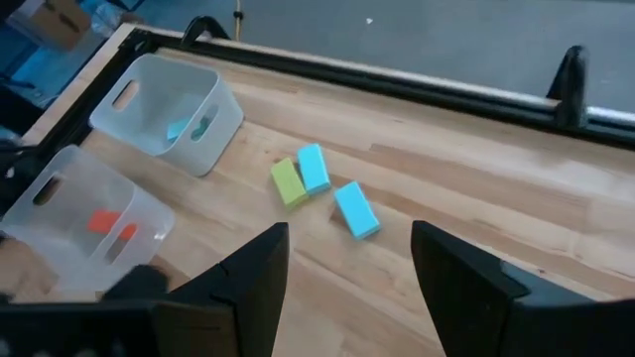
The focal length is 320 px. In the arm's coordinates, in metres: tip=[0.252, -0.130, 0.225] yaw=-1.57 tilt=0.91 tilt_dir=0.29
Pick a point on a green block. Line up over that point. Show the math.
Green block: pixel (288, 182)
Spot straight below the gripper: (419, 311)
Error right in the picture: about -0.136 m
Error up in the picture: about 0.151 m
Picture right, in the arm's axes = (cos(yaw), sin(yaw)) = (cos(-1.57), sin(-1.57)) = (0.001, -1.000)
Picture up, in the arm's axes = (-sin(yaw), cos(yaw)) = (1.000, 0.001)
Move = error right * picture right + error up * picture up = -0.136 * (0.001, -1.000) + 0.151 * (1.000, 0.001) = (0.151, 0.136) m
Goal = tip + move = (0.252, -0.130) + (0.151, 0.136) = (0.403, 0.006) m
Distance to move = sqrt(0.151^2 + 0.136^2) = 0.203 m
Lined up already (within 0.02 m)? 0.203 >= 0.02, so no
